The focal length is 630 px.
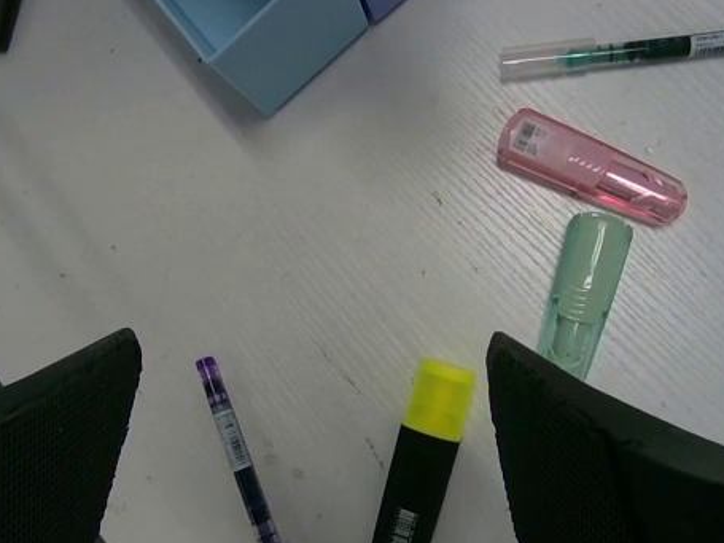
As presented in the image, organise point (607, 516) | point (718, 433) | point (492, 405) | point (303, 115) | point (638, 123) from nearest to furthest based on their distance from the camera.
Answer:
point (607, 516)
point (492, 405)
point (718, 433)
point (638, 123)
point (303, 115)

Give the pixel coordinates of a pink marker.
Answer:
(592, 167)

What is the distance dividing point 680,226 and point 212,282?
0.741 ft

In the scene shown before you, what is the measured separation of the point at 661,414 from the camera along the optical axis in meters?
0.275

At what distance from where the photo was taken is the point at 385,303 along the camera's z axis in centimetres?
30.4

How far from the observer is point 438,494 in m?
0.278

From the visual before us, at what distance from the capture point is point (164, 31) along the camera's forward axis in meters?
0.347

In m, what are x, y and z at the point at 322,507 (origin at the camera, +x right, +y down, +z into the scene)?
(-0.019, 0.114, 0.299)

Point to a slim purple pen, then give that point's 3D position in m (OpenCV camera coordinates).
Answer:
(239, 464), at (-0.061, 0.095, 0.304)

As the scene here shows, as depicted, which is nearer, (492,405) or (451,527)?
(492,405)

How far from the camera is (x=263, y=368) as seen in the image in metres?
0.313

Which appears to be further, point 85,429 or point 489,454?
point 489,454

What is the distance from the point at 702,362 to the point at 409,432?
131 mm

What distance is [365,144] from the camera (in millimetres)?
316

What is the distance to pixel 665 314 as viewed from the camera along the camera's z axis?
0.279m

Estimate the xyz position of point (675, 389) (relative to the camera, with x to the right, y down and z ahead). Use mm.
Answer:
(137, 51, 275)

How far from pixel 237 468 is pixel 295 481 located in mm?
29

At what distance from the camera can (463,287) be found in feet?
0.978

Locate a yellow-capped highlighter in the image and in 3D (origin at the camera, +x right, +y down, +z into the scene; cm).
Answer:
(420, 476), at (2.6, 9.2, 27.9)

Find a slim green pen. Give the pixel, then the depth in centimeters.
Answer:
[672,45], 28.6 centimeters

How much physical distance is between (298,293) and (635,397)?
0.535ft

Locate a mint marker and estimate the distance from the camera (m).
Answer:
[584, 289], 0.274 m
